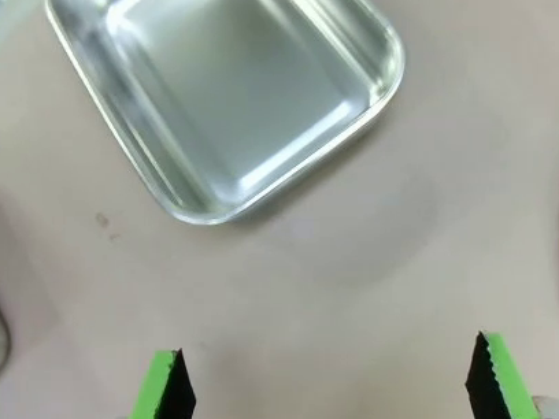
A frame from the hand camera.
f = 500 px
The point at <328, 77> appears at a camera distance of 10.3 inches.
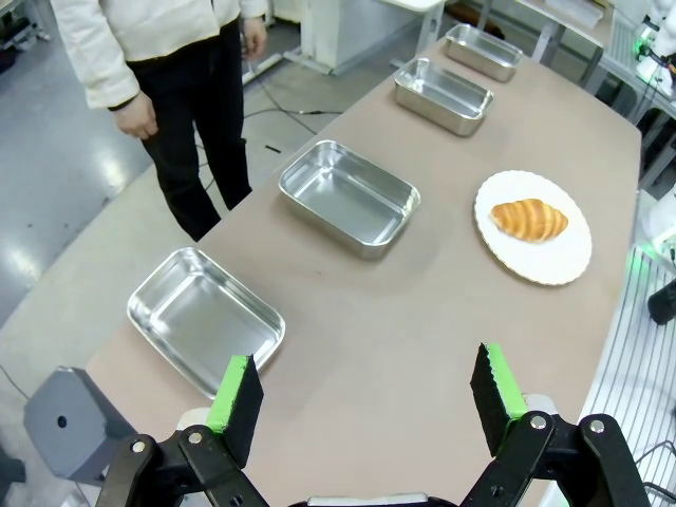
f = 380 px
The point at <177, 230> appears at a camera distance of 62.9 inches.
